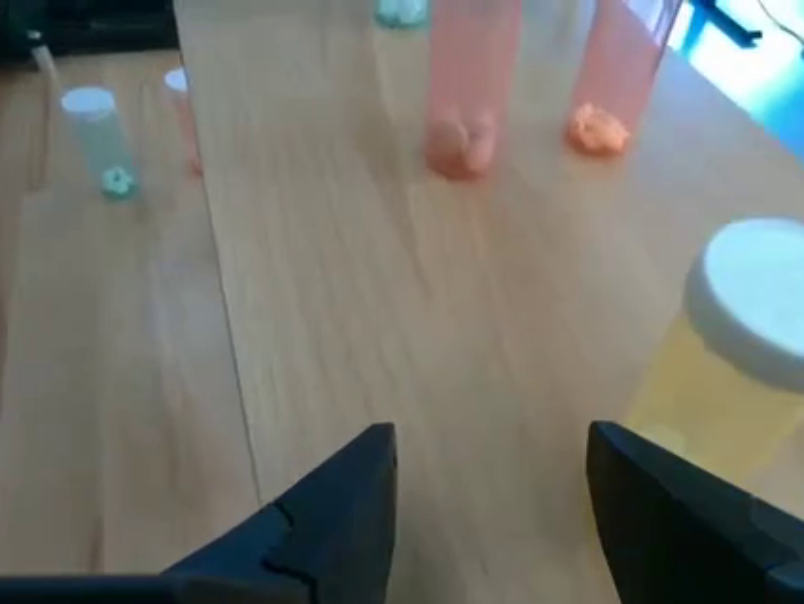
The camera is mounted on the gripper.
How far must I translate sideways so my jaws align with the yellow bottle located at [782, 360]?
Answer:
3.1 centimetres to the right
